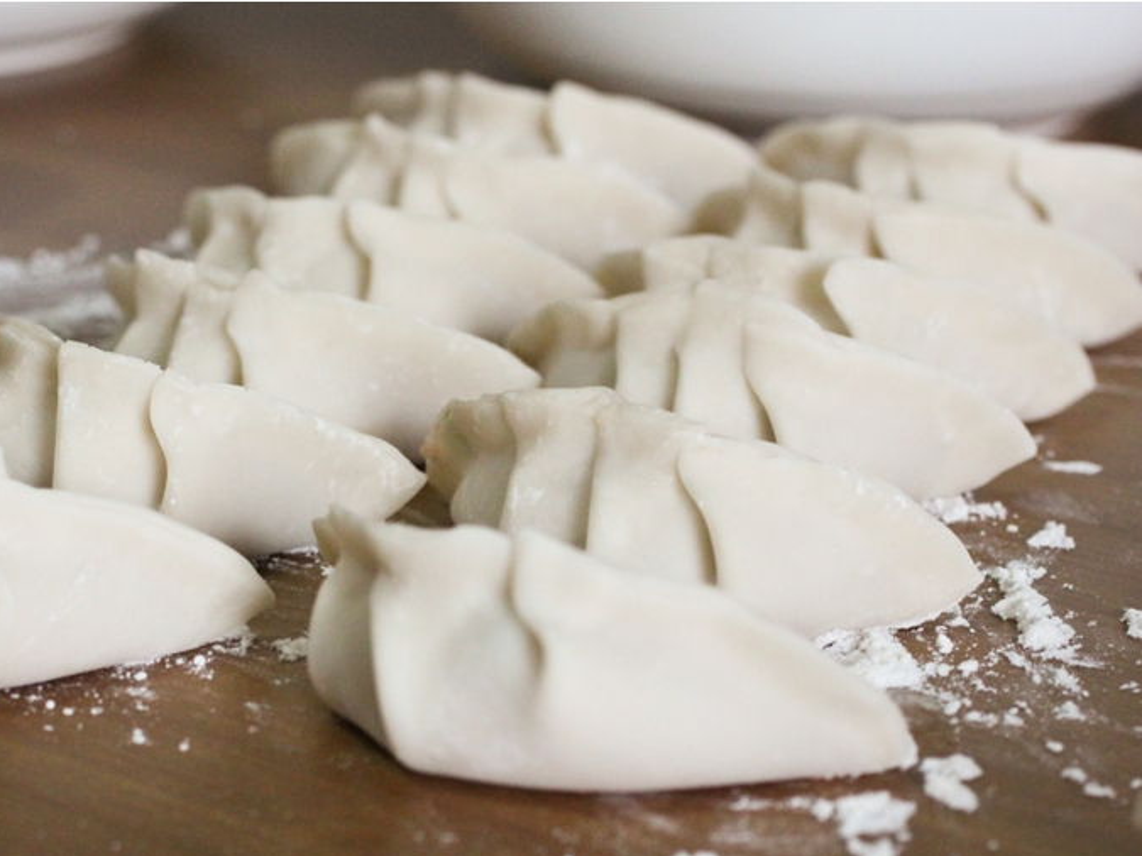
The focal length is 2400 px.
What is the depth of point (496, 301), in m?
0.428
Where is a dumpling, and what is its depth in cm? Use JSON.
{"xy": [572, 670], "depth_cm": 30.4}
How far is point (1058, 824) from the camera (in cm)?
30.3
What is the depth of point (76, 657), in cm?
33.0
